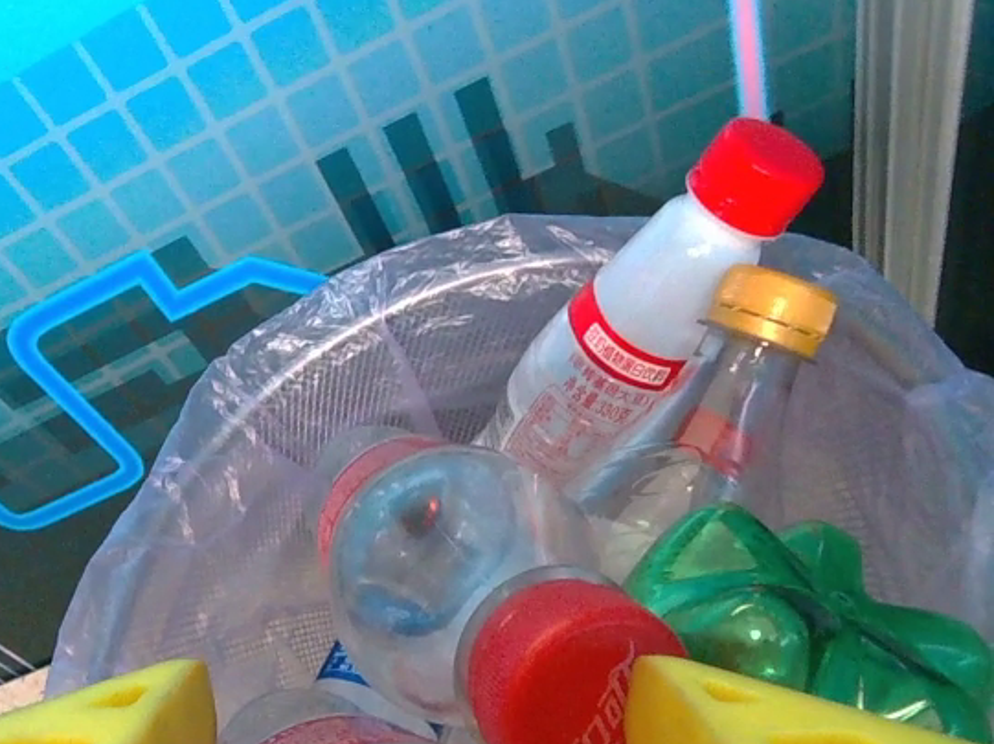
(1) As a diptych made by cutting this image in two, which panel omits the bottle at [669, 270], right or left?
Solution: left
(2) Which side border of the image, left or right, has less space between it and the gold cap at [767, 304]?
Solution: right
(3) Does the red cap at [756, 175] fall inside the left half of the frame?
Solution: no
